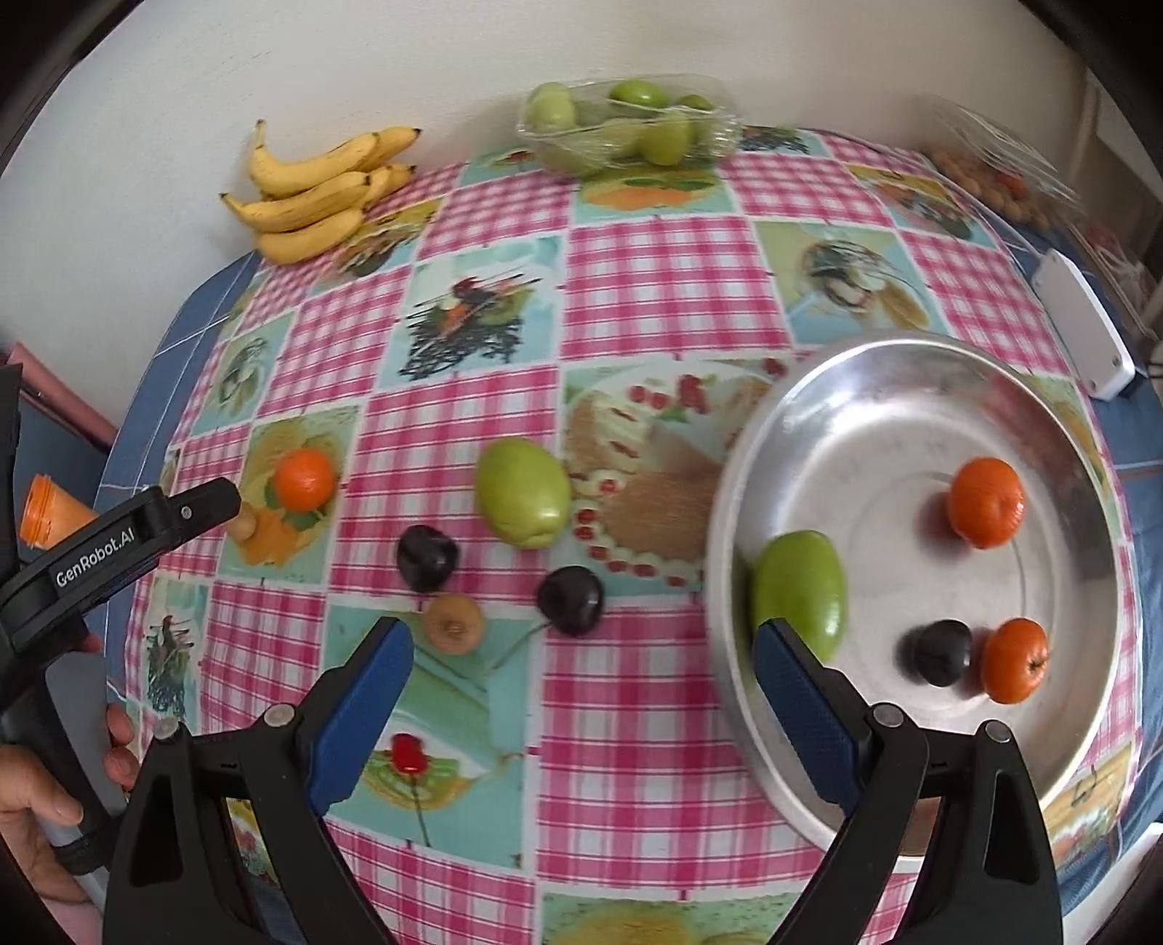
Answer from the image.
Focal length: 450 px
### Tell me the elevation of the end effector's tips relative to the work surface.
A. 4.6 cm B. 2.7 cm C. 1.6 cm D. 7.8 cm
A. 4.6 cm

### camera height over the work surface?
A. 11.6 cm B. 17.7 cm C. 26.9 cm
B. 17.7 cm

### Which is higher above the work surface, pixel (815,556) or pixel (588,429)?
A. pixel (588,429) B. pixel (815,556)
B. pixel (815,556)

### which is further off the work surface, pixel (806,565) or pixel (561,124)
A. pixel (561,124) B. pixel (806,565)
A. pixel (561,124)

